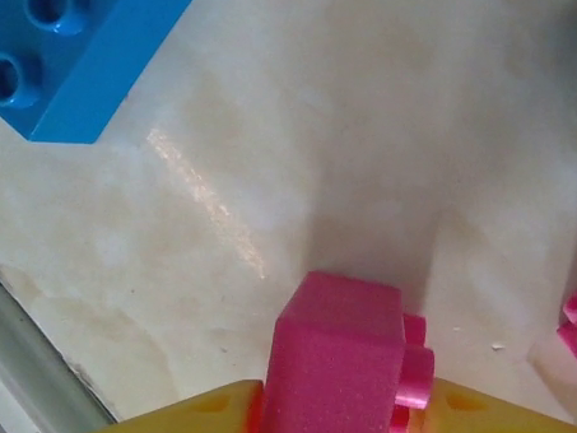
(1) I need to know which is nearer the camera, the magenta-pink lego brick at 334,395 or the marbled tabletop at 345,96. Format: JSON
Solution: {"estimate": "magenta-pink lego brick"}
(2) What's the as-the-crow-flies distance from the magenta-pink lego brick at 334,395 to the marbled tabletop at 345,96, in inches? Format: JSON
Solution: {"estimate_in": 2.2}
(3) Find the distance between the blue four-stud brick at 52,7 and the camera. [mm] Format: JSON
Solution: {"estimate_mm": 90}
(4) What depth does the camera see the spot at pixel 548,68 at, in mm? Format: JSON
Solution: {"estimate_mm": 88}
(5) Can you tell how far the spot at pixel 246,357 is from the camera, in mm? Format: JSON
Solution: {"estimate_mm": 110}
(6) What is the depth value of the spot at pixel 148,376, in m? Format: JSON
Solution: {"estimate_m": 0.117}
